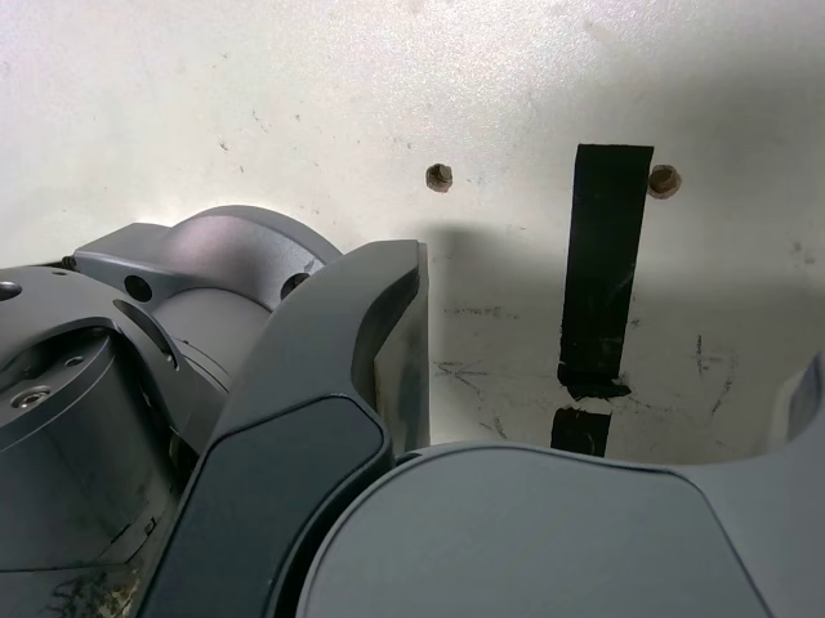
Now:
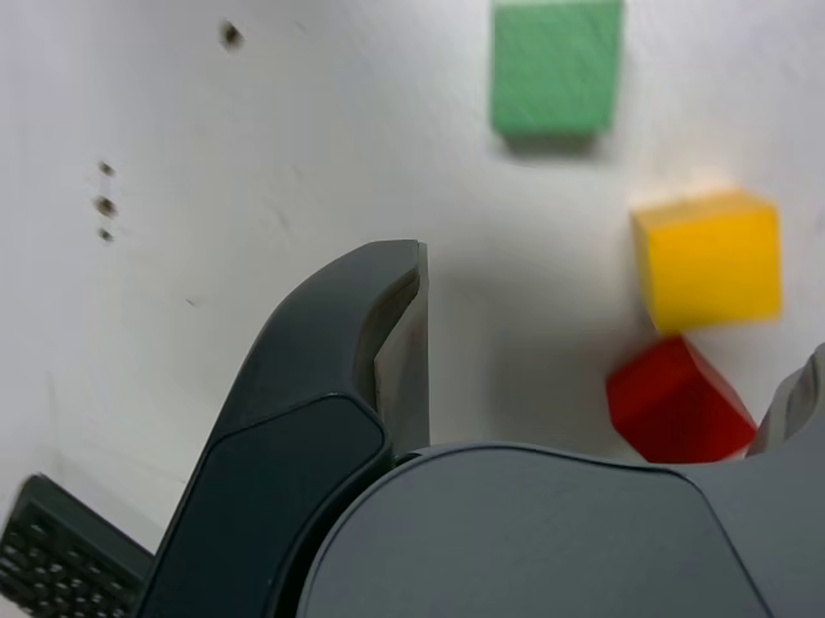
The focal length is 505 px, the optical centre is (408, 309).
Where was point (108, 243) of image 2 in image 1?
out of view
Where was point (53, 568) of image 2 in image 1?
out of view
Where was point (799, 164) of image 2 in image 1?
out of view
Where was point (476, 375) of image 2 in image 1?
out of view
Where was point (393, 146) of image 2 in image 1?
out of view
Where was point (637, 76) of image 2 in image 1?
out of view
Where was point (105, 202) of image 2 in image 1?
out of view
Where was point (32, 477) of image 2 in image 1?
out of view
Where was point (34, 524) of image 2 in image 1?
out of view
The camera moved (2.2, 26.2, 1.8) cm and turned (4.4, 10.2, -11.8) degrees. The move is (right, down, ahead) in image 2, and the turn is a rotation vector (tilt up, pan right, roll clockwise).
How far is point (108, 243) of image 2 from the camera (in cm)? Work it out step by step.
In image 1: out of view, so can't triangulate
Depth ≈ 27.8 cm
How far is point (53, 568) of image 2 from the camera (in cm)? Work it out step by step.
In image 1: out of view, so can't triangulate
Depth ≈ 38.4 cm
